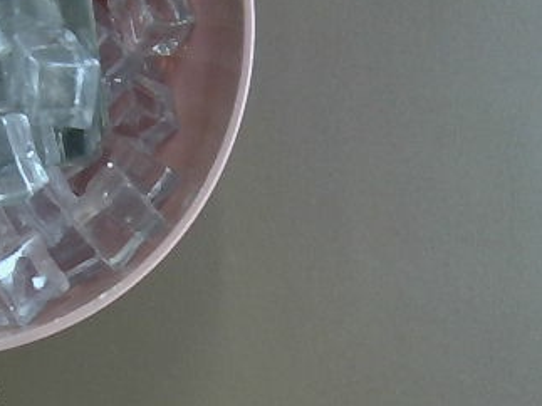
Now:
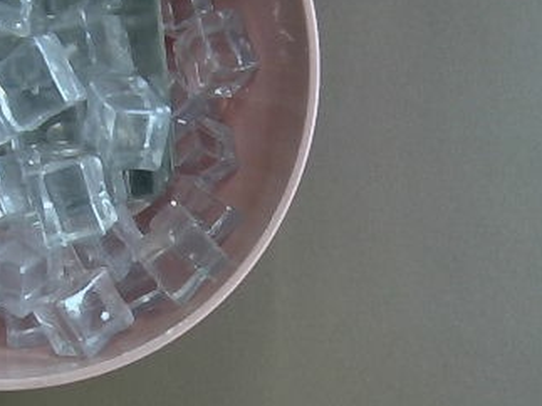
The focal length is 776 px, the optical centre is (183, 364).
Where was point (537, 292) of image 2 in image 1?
[489, 257]
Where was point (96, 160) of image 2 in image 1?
[23, 117]
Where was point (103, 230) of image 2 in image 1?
[30, 190]
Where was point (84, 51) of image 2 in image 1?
[6, 0]
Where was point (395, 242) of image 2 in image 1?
[344, 207]
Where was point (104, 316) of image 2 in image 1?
[37, 282]
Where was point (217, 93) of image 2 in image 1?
[155, 50]
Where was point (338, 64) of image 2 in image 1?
[283, 24]
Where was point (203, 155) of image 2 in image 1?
[142, 115]
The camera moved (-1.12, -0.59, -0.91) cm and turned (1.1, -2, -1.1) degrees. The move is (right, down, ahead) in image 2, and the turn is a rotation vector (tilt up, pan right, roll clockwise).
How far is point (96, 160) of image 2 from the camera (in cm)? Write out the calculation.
Same point in image 1: (23, 117)
Lens distortion: small
Without the rotation = (23, 117) rotated by (-1.1, 2, 1.1) degrees = (56, 132)
Parallax in x = 56 - 96 = -40 px
Pixels from centre = 56 - 183 = -127 px
Depth = (focal length * move right - pixels from centre * move ahead) / parallax = (776 * (-1.12) - (-127) * (-0.91)) / (-40) = (-869.12 - 115.57) / (-40) = -984.69 / (-40) = 24.6 cm
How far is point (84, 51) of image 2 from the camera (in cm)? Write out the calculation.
Same point in image 1: (6, 0)
Lens distortion: small
Without the rotation = (6, 0) rotated by (-1.1, 2, 1.1) degrees = (42, 18)
Parallax in x = 42 - 84 = -42 px
Pixels from centre = 42 - 183 = -141 px
Depth = (focal length * move right - pixels from centre * move ahead) / parallax = (776 * (-1.12) - (-141) * (-0.91)) / (-42) = (-869.12 - 128.31) / (-42) = -997.43 / (-42) = 23.7 cm
